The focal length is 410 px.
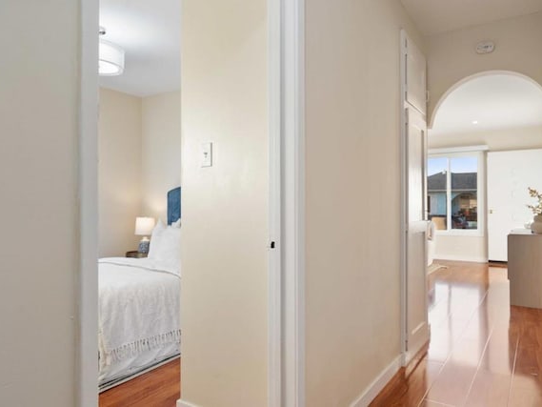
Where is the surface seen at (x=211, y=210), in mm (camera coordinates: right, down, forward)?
(-294, 33, 2043)

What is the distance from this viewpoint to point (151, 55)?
154 inches

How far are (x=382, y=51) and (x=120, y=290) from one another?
2354mm

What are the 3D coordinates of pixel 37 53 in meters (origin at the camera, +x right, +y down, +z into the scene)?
(-0.46, -0.30, 0.82)

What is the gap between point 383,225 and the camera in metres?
2.57

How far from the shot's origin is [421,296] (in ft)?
10.7

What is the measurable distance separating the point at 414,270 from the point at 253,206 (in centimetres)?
174

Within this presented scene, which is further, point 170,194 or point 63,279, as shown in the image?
point 170,194

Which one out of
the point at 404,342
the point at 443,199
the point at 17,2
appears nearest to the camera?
the point at 17,2

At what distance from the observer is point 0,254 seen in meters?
0.76

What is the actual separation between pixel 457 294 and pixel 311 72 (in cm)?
443

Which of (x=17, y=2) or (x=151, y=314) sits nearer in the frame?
(x=17, y=2)

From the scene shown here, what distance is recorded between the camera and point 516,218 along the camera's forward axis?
7.78 metres

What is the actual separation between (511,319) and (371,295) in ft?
8.10

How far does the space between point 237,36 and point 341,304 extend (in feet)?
4.59

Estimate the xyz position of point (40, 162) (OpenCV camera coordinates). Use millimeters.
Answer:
(-458, -82, 822)

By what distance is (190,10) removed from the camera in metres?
2.15

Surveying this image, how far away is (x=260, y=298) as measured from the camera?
6.05 feet

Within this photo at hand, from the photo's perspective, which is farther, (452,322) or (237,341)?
(452,322)

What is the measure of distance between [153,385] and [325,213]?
168 cm

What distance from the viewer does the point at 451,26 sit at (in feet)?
11.0

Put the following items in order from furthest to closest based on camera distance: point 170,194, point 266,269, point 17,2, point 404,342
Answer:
1. point 170,194
2. point 404,342
3. point 266,269
4. point 17,2

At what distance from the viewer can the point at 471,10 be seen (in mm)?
3085
